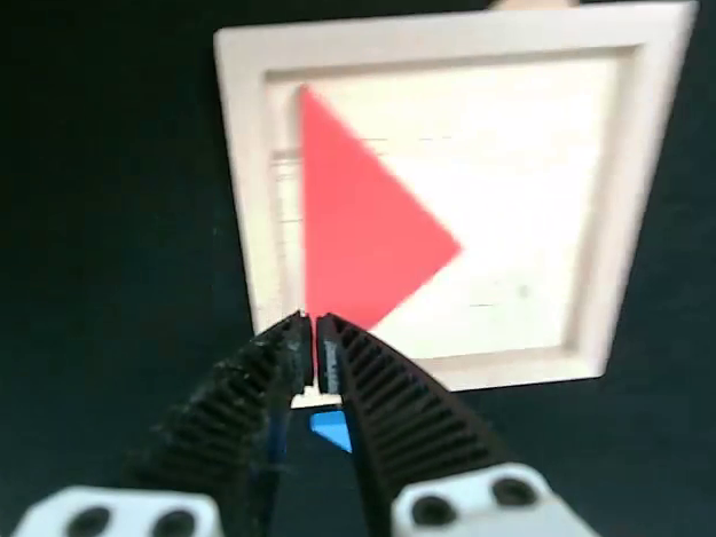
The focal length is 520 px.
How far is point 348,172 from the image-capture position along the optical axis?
15.8 centimetres

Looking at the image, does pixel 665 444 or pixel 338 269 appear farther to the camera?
pixel 665 444

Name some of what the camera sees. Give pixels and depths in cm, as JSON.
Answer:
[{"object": "tray", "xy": [640, 198], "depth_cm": 17.7}]

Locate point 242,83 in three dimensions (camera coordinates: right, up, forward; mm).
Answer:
(-32, 51, 142)

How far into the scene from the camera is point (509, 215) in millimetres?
173

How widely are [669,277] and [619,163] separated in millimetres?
52

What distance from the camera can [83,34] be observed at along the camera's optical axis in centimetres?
13.6

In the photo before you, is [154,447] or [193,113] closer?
[154,447]

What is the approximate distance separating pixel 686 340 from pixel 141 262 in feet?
0.66

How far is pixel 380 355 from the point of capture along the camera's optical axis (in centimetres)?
11.5

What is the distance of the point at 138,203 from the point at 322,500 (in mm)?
139

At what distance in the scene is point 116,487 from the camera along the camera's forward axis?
79 millimetres

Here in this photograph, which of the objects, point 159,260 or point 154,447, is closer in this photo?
point 154,447

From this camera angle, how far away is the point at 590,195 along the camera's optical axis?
0.568ft

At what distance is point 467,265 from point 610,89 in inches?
2.70

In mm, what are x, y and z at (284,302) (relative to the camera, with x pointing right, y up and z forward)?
(-25, -11, 174)

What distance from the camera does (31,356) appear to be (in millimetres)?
172

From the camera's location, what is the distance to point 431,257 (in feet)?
0.57
